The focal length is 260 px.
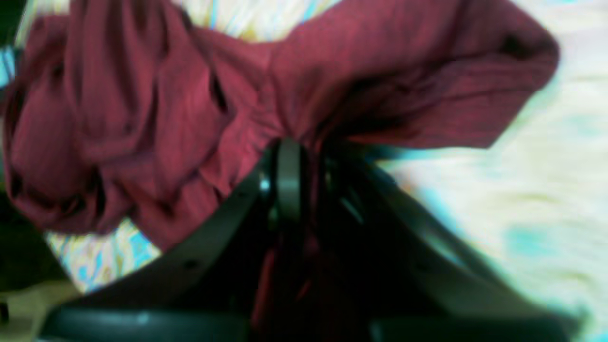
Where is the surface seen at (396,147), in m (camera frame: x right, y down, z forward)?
(0.036, -0.010, 0.102)

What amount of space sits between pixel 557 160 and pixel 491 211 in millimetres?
26

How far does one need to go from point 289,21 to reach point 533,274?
156 millimetres

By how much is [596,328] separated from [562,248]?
26 millimetres

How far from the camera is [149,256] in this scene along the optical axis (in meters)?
0.185

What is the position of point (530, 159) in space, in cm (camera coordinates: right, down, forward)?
(7.9, -0.4, 8.9)

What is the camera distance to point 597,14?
8.1 cm

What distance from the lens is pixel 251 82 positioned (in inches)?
5.38

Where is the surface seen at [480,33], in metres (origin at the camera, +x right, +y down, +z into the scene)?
(0.060, -0.046, 0.087)

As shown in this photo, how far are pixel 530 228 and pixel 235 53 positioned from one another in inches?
6.02

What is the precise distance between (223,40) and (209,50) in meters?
0.011

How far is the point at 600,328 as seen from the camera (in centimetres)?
7.9

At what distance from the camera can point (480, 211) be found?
9.6 cm

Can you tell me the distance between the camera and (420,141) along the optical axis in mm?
98

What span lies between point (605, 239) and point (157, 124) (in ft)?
0.692

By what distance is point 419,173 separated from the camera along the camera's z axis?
0.345 feet

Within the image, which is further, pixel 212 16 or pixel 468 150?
pixel 212 16

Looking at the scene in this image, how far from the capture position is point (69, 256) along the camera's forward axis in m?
0.275

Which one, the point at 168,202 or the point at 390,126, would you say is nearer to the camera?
the point at 390,126

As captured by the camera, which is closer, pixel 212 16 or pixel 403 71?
pixel 403 71

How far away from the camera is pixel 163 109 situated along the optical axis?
0.161m
